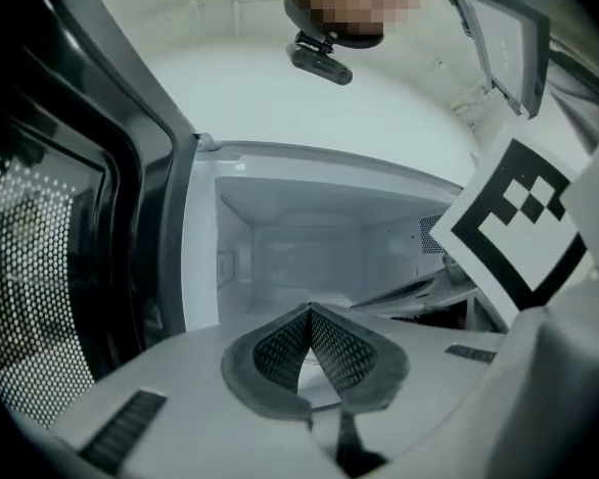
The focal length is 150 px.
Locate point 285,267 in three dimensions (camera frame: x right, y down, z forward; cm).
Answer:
(-3.5, 6.9, 38.3)

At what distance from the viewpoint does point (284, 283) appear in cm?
38.4

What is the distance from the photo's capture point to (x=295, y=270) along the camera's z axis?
0.39m

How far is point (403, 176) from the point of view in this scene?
138 mm

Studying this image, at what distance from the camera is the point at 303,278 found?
39.1 cm

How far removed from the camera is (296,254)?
385 millimetres

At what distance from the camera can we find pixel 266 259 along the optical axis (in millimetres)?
374

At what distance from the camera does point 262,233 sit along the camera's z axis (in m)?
0.37

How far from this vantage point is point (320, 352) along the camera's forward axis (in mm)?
91

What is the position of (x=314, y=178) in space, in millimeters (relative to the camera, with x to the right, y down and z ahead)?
(12, -51, 122)

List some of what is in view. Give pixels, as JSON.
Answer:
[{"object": "dark perforated door window", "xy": [38, 276]}]
